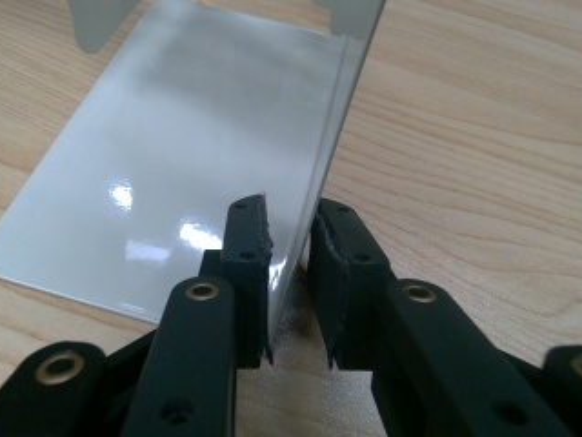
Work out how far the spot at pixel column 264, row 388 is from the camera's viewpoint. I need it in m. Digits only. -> 0.096
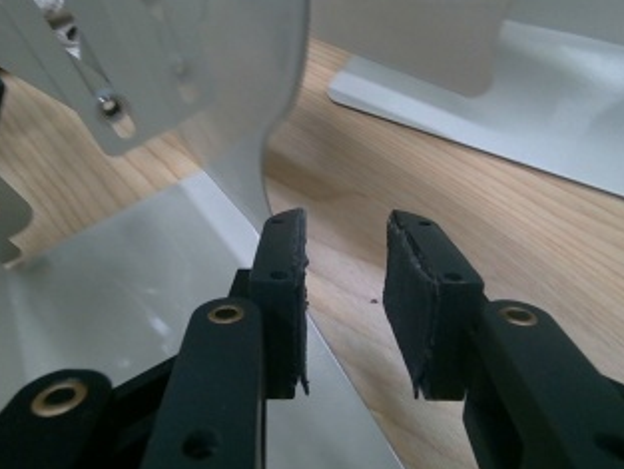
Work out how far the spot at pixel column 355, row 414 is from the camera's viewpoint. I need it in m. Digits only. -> 0.119
